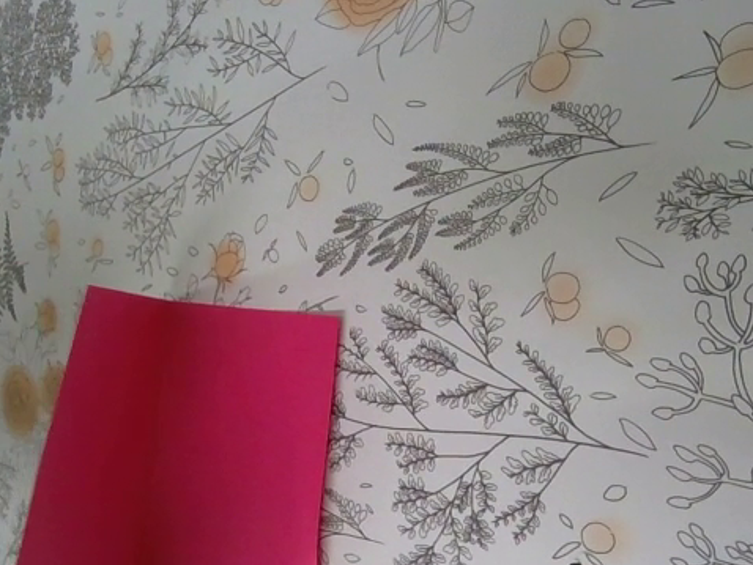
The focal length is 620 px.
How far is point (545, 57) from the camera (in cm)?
17.0
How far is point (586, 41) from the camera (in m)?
0.164
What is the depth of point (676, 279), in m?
0.155
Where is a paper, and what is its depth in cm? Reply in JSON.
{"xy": [178, 444], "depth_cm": 24.5}
